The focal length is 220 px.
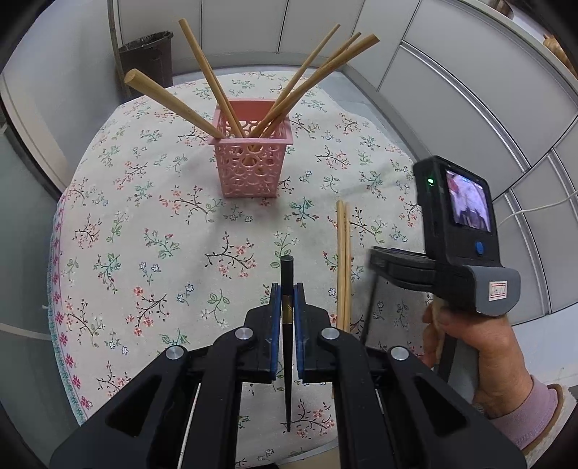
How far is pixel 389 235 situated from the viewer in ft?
0.95

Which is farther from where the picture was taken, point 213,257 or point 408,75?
point 408,75

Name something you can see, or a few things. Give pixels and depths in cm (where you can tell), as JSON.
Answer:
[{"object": "black chopstick", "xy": [288, 342]}, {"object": "dark bin", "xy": [146, 59]}, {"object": "pink basket", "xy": [251, 158], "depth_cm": 21.1}]

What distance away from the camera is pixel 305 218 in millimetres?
276

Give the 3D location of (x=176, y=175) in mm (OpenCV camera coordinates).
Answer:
(-154, -83, 270)

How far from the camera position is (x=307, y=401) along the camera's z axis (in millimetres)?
186

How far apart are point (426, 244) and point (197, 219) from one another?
238mm

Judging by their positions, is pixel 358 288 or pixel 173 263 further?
pixel 358 288

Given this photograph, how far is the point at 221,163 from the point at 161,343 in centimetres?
19.9

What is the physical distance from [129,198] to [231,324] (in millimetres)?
219

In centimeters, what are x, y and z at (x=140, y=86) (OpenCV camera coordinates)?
(-7.4, -7.5, 7.3)

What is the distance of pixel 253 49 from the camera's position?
2.804 feet

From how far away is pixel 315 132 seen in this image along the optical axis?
0.35 metres

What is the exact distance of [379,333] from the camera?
229 mm

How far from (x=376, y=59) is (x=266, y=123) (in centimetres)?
105.8

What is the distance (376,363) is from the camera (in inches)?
2.47

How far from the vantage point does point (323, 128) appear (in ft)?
1.18

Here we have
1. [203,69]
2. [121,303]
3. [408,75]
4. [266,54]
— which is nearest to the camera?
[203,69]
